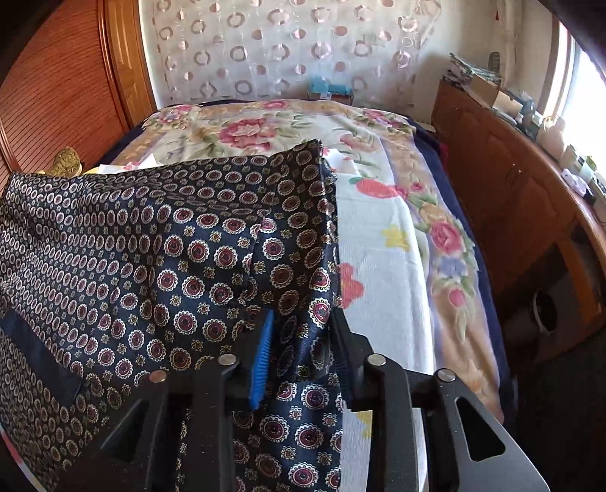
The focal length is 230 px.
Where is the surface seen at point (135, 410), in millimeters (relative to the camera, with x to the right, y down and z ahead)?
(-51, 46, 46)

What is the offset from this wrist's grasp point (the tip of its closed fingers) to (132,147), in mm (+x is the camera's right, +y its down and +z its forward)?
(-840, -582, 705)

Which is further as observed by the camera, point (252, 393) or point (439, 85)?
point (439, 85)

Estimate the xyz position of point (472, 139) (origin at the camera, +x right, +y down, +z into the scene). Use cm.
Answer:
(97.5, -68.2, 96.2)

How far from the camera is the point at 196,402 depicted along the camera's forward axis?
0.05m

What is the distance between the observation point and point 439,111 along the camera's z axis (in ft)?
4.21

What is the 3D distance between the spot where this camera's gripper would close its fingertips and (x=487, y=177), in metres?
1.30

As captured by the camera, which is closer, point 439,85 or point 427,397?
point 427,397

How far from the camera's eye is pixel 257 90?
58.01 inches

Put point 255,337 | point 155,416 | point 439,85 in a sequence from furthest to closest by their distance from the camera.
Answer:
point 439,85, point 255,337, point 155,416

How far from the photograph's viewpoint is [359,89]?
4.539 ft

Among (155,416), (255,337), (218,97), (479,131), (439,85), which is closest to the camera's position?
(155,416)

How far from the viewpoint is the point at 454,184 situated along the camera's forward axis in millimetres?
1203

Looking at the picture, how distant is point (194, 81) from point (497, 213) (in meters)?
2.27

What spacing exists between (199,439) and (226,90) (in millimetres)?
2078

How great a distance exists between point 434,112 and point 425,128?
0.22 m

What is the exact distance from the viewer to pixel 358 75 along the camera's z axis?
1290 mm

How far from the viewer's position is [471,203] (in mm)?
1041

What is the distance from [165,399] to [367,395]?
0.06 metres

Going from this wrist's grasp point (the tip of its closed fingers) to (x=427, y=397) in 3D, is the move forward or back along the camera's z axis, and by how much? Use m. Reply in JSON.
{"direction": "back", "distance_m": 0.069}

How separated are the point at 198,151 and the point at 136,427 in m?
1.00

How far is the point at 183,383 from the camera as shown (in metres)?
0.06

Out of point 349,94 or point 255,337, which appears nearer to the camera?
point 255,337

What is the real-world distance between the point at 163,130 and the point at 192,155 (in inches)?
15.57

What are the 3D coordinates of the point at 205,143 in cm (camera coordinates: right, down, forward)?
(-41.7, -49.2, 86.3)

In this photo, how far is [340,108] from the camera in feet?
3.41

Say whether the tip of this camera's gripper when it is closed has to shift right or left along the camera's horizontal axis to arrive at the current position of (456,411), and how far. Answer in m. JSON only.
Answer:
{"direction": "right", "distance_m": 0.044}
